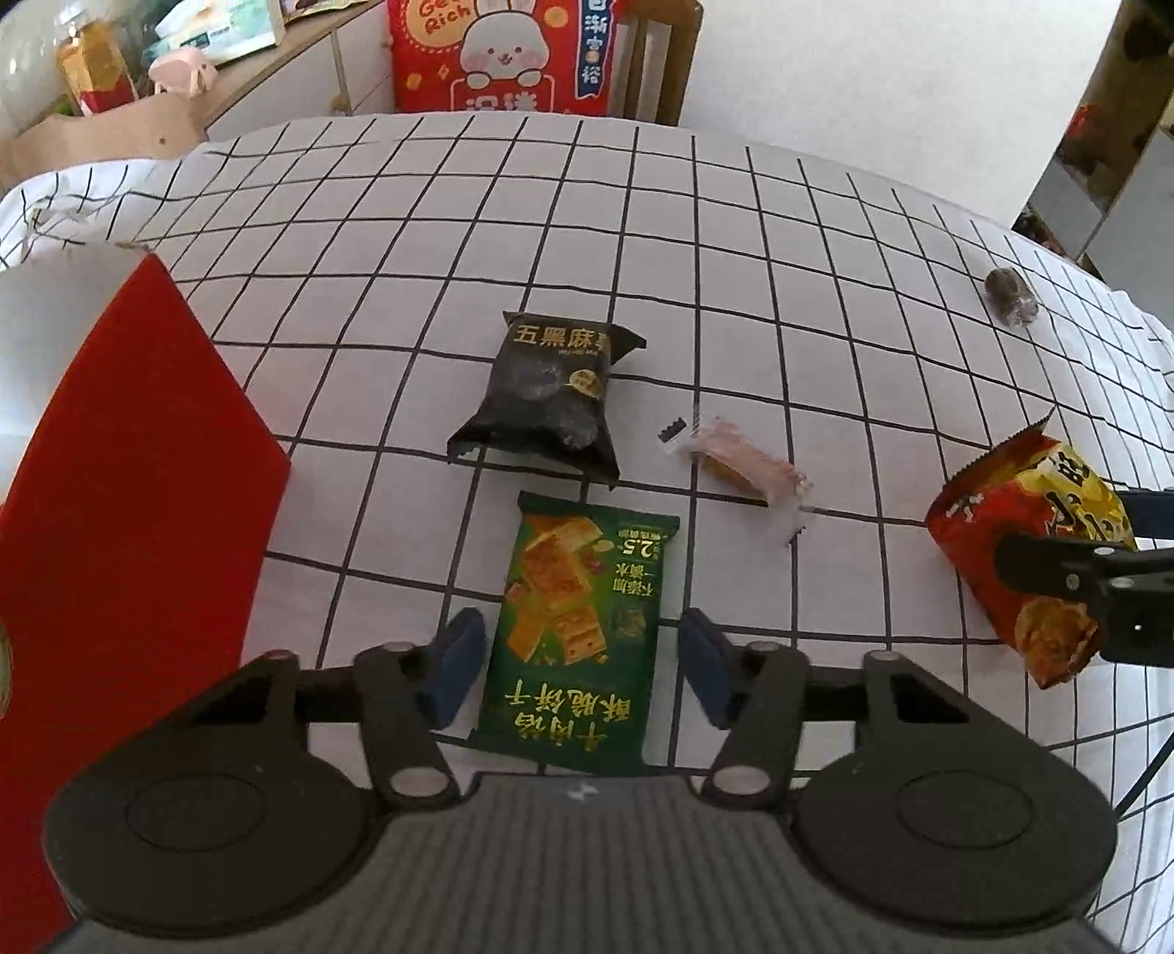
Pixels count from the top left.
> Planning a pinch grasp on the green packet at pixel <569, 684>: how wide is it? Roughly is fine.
2in
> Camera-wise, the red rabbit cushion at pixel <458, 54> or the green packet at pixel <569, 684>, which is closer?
the green packet
